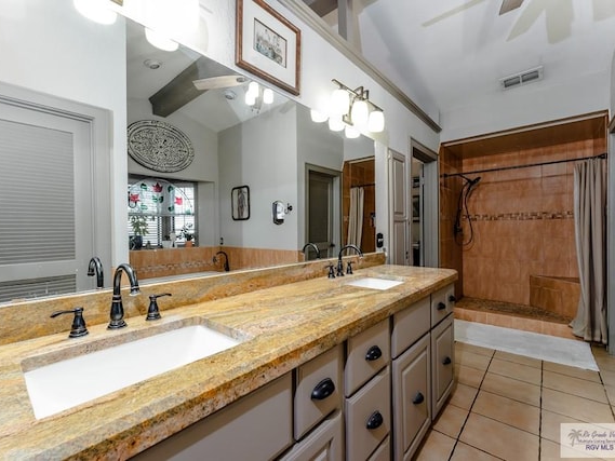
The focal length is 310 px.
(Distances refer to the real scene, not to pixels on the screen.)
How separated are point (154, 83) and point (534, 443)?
248 cm

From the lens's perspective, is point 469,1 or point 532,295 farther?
point 532,295

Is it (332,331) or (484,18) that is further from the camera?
(484,18)

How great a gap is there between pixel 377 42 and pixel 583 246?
9.08 feet

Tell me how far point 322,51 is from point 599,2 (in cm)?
188

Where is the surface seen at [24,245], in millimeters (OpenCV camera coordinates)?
(-821, 44, 853)

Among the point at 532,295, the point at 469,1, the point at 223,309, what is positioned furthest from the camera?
the point at 532,295

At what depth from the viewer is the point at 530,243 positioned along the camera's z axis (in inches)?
159

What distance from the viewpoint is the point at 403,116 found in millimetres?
2933

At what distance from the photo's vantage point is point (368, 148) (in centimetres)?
242

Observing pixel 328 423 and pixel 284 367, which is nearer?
pixel 284 367

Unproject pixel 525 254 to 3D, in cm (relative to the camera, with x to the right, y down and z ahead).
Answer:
(280, 31, 405)

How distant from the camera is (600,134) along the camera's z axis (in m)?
3.42

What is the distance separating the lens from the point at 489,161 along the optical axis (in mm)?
4291

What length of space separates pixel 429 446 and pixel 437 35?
274cm

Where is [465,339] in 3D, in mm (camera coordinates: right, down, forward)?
(1551, 1077, 3083)

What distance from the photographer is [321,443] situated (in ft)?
2.82

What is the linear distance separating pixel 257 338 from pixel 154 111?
0.91 m

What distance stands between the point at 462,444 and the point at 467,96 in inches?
129

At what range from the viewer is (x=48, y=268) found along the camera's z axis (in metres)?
0.89

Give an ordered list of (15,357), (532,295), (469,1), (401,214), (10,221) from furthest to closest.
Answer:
(532,295), (401,214), (469,1), (10,221), (15,357)

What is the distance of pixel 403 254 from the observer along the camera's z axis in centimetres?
290

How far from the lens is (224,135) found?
1.38 meters
